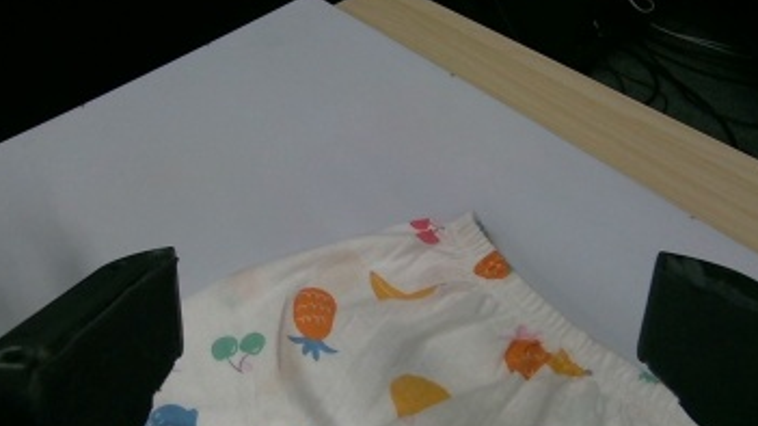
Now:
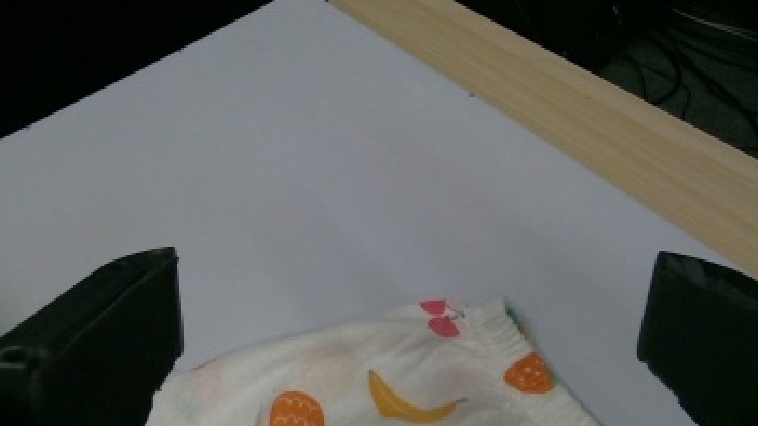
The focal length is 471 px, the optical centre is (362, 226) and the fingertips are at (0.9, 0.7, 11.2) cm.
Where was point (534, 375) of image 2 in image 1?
[496, 266]
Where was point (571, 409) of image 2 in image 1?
[522, 288]
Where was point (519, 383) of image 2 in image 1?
[484, 273]
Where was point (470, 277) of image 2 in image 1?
[449, 204]
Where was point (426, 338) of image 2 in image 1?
[414, 246]
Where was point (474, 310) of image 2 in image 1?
[450, 223]
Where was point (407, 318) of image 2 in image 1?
[399, 232]
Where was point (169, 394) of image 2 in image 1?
[214, 290]
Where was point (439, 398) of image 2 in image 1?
[424, 285]
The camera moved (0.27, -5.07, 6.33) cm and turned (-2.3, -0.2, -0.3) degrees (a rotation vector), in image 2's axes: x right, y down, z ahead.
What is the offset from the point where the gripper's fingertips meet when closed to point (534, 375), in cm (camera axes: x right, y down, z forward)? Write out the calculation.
Match in image 1: (496, 266)
Lens distortion: small
With the camera's turn undone = (496, 266) rotated by (2.3, 0.2, 0.3) degrees = (497, 248)
Disparity in y = 248 - 375 = -127 px
Pixels from centre = 248 - 226 = 22 px
Depth = (focal length * move down - pixels from centre * move ahead) / disparity = (471 * (-5.07) - 22 * 6.33) / (-127) = (-2387.97 - 139.26) / (-127) = -2527.23 / (-127) = 19.9 cm
Right of the camera = (x - centre x) * depth / focal length = (534 - 362) * 19.9 / 471 = 7.3 cm
Down from the camera = (y - centre y) * depth / focal length = (375 - 226) * 19.9 / 471 = 6.3 cm
Offset = (right, down, depth) - fingertips = (7.3, 6.3, 19.9) - (0.9, 0.7, 11.2) = (6.4, 5.6, 8.7) cm
Is that point where the fingertips would close? no
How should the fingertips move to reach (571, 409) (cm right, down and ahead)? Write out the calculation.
Match in image 1: (522, 288)
Lens distortion: small
With the camera's turn undone = (522, 288) rotated by (2.3, 0.2, 0.3) degrees = (523, 270)
Disparity in y = 270 - 409 = -139 px
Pixels from centre = 270 - 226 = 44 px
Depth = (focal length * move down - pixels from centre * move ahead) / disparity = (471 * (-5.07) - 44 * 6.33) / (-139) = (-2387.97 - 278.52) / (-139) = -2666.49 / (-139) = 19.2 cm
Right of the camera = (x - centre x) * depth / focal length = (571 - 362) * 19.2 / 471 = 8.5 cm
Down from the camera = (y - centre y) * depth / focal length = (409 - 226) * 19.2 / 471 = 7.5 cm
Offset = (right, down, depth) - fingertips = (8.5, 7.5, 19.2) - (0.9, 0.7, 11.2) = (7.6, 6.8, 8.0) cm
Is that point where the fingertips would close? no
